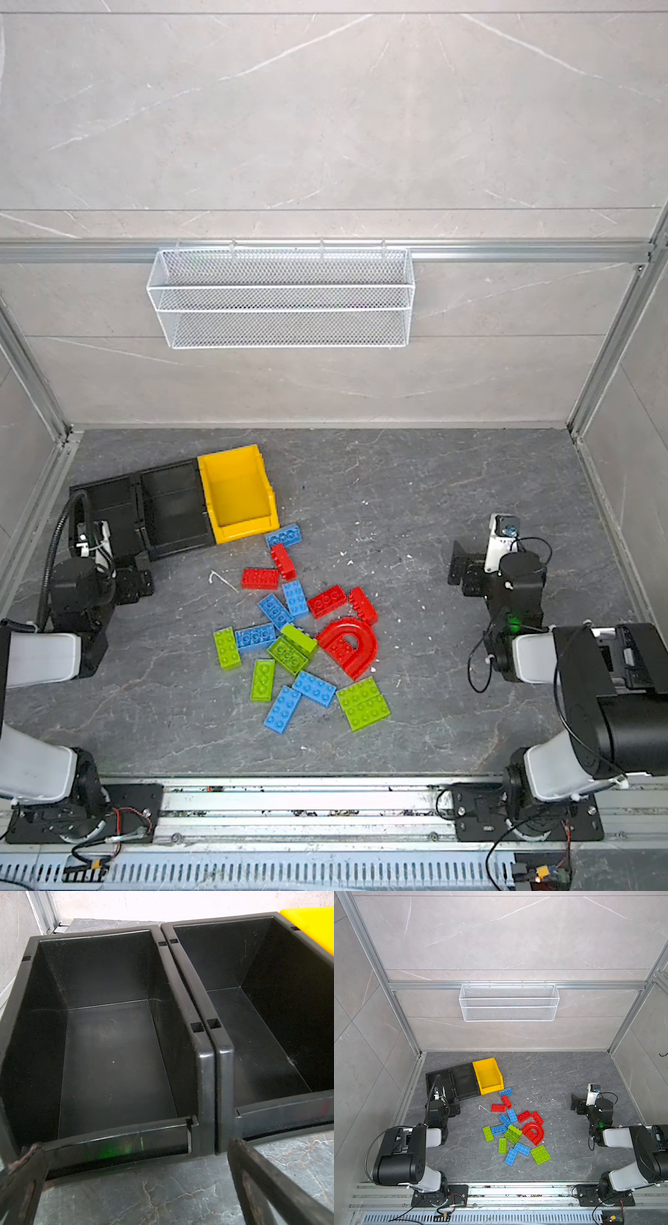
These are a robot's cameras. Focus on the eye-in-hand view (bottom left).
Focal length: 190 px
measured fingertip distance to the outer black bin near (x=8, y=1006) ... 0.12 meters
